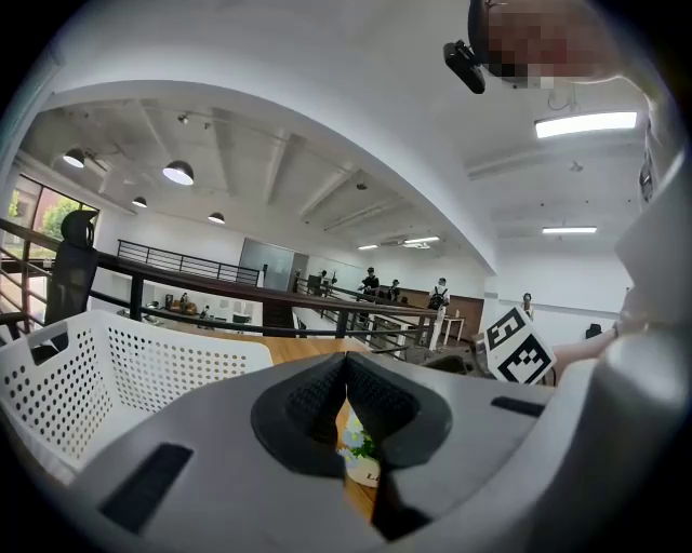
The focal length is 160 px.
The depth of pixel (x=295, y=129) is 0.900 m.
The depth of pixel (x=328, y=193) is 4.207 m.
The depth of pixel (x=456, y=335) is 4.335 m.
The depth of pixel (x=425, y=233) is 4.943 m.
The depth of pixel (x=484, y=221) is 2.678 m.
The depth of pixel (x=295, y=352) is 0.684 m.
